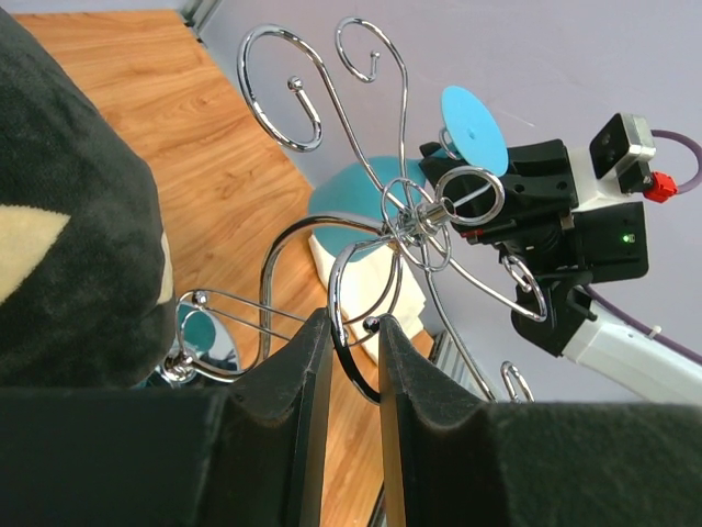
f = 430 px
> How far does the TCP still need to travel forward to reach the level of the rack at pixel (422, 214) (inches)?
Something like 3.4 in.
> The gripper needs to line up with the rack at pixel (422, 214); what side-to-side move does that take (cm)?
Something like 3.3 cm to the right.
